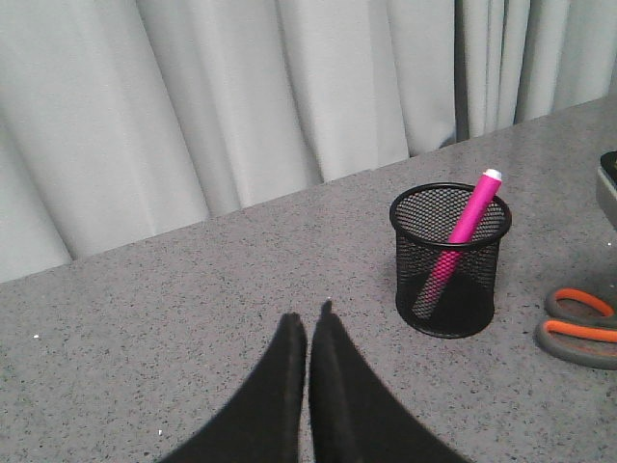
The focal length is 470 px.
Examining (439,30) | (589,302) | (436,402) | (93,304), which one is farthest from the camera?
(439,30)

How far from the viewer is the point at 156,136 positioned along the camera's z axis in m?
0.489

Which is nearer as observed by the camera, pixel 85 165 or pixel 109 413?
pixel 109 413

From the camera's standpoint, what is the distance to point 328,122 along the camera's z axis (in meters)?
0.579

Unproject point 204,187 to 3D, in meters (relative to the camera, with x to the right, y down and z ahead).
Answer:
(-0.125, -0.030, 0.570)

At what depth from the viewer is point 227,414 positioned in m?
0.071

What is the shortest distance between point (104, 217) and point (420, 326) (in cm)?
36.4

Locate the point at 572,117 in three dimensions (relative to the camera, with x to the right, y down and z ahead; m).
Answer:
(0.381, -0.138, 0.696)

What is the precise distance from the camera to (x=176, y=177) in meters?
0.524

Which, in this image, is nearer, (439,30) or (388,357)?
(388,357)

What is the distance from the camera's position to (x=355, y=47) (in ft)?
1.754

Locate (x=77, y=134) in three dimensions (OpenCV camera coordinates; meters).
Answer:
(-0.234, -0.079, 0.484)

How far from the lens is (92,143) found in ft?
1.601

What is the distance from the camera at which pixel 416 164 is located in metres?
0.629

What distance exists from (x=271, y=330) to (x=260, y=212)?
192 mm

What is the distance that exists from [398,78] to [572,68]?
1.006ft

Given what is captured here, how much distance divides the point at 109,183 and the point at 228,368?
0.832ft

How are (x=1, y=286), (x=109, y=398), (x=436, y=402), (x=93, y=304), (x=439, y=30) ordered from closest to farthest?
(x=436, y=402)
(x=109, y=398)
(x=93, y=304)
(x=1, y=286)
(x=439, y=30)

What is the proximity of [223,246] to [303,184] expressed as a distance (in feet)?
0.478

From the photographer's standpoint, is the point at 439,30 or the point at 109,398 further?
the point at 439,30

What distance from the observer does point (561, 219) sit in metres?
0.496

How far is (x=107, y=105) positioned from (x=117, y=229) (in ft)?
0.500

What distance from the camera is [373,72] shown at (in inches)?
21.87
